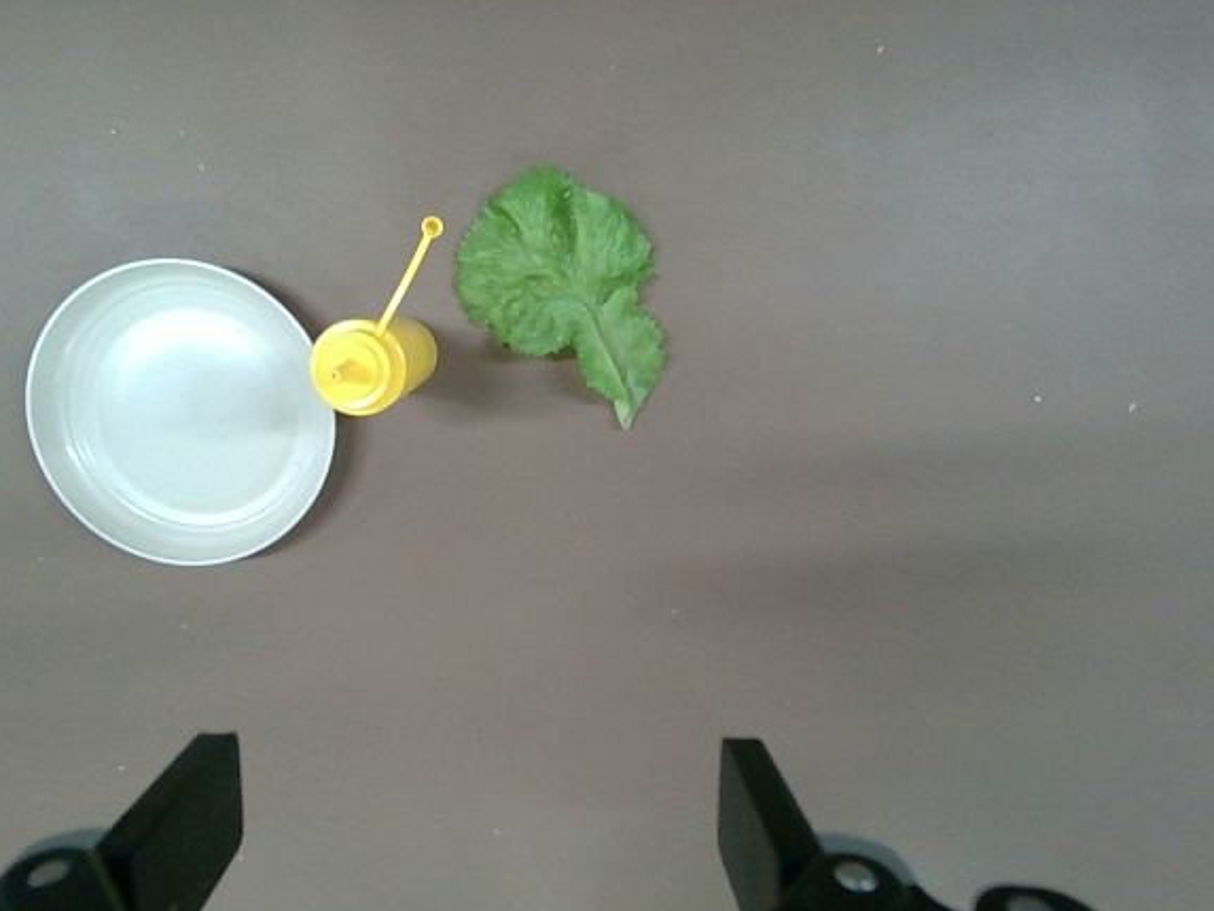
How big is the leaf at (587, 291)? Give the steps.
True span ≈ 14.2 cm
Edges: (479, 216), (662, 343)
Apparent span = √((662 - 479)² + (343 - 216)²) = 223 px
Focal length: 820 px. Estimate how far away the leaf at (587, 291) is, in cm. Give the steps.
Distance from the camera = focal length × true span / apparent span = 820 × 14.2 / 223 = 52.2 cm
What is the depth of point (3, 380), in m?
0.545
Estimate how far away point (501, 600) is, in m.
0.572
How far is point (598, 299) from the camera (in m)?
0.520
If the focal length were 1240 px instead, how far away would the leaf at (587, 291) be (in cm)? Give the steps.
Distance from the camera = focal length × true span / apparent span = 1240 × 14.2 / 223 = 79.0 cm
